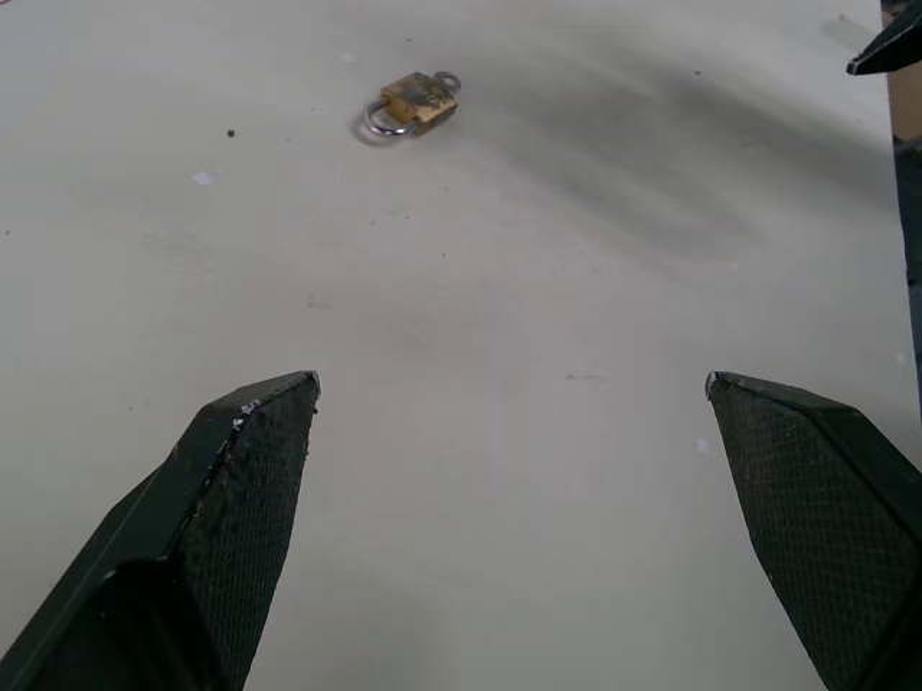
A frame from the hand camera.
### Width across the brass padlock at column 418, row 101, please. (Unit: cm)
2.3 centimetres

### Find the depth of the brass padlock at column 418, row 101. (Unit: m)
0.224 metres

